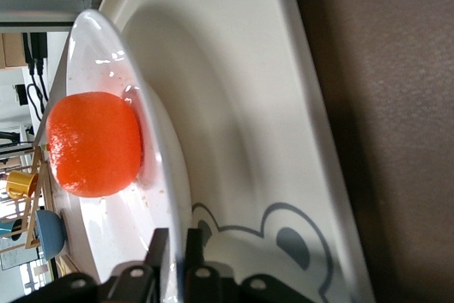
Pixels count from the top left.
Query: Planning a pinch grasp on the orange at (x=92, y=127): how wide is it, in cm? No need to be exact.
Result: roughly 5 centimetres
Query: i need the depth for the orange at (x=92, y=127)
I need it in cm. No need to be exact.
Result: roughly 19 centimetres
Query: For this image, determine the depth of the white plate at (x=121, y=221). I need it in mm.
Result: roughly 268 millimetres
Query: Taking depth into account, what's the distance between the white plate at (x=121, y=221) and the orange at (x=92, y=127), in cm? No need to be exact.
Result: roughly 11 centimetres
